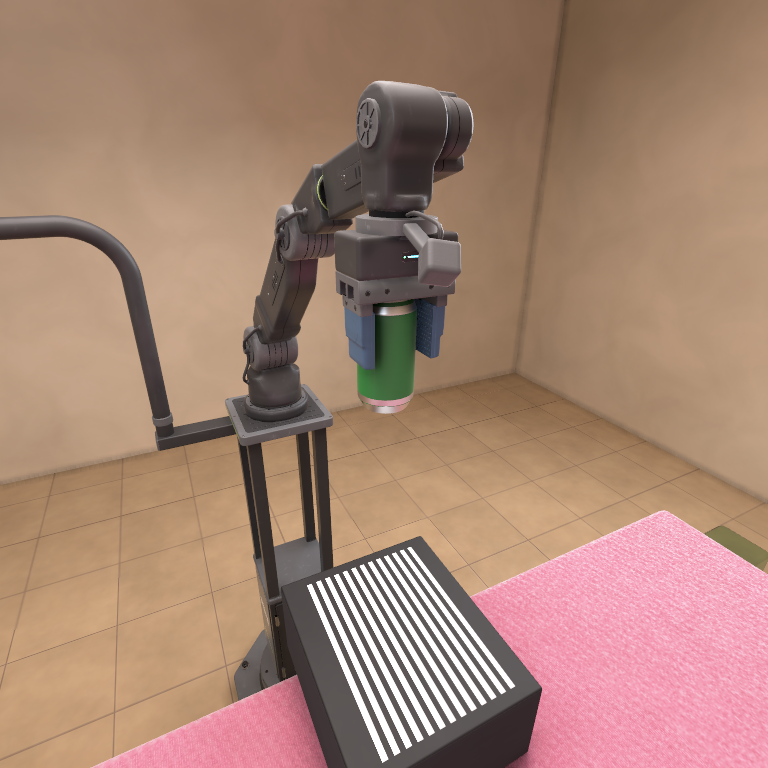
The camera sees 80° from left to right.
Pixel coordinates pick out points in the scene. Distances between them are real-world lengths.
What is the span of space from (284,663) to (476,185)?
8.533 ft

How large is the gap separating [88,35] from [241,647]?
2292 millimetres

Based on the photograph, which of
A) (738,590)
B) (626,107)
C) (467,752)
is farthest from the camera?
(626,107)

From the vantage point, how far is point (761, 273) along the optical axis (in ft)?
6.468

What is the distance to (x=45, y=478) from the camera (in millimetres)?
2254

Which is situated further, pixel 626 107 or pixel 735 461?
pixel 626 107

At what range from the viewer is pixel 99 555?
1802 millimetres

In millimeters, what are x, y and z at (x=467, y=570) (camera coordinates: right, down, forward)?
(317, 707, 1745)

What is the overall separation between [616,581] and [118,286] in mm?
2239

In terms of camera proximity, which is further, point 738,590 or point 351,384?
point 351,384

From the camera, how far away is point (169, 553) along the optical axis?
1814 millimetres

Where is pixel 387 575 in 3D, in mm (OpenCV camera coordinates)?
(5, 265, 636)

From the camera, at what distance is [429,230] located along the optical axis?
373 mm

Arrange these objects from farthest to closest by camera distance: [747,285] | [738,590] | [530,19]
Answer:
[530,19] → [747,285] → [738,590]

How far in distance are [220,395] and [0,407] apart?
0.951m

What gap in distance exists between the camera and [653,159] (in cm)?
229.1

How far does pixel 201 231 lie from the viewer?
2185 millimetres

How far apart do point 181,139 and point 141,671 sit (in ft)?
6.701

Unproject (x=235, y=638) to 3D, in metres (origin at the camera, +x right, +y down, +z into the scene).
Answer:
(-0.479, 0.821, 1.484)

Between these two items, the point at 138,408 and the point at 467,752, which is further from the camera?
the point at 138,408

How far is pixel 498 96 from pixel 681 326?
5.285 ft

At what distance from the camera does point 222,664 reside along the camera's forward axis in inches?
55.31

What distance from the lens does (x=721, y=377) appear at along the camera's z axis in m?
2.190
